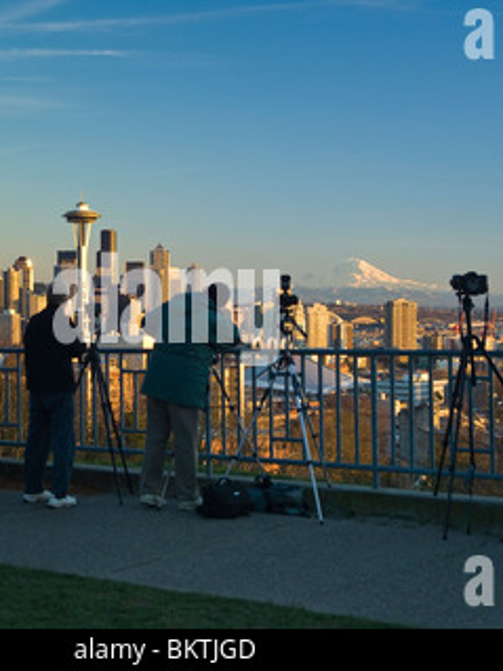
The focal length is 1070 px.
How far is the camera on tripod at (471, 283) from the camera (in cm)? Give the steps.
Opposite edges: (449, 284), (488, 280)
True size ≈ 32.8 cm
Size in the image = √((488 - 449)² + (284 - 280)²) = 39 px
Depth = focal length · true size / size in the image = 1070 · 32.8 / 39 = 899.9 cm
